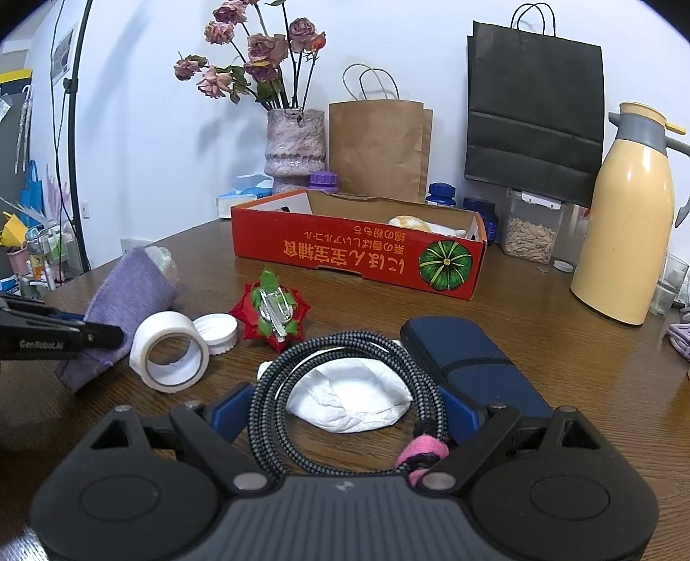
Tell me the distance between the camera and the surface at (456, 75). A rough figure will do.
The surface at (456, 75) sits 499 mm from the camera.
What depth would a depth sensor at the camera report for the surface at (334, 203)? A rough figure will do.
The range from the camera to the surface at (334, 203) is 581 mm.
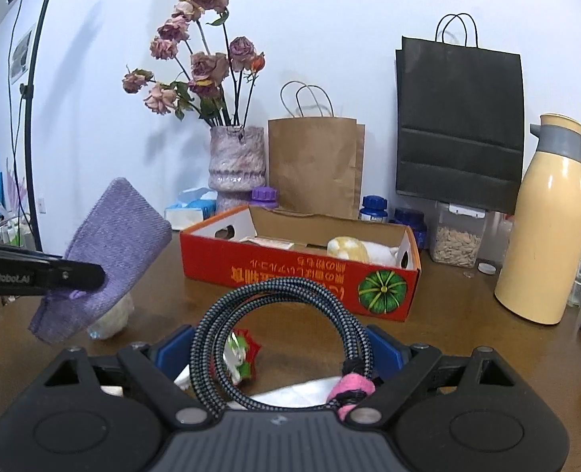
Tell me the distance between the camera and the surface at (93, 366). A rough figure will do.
The surface at (93, 366) sits 68 mm from the camera.
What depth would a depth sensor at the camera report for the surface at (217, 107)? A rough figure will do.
The range from the camera to the surface at (217, 107) is 581 mm.
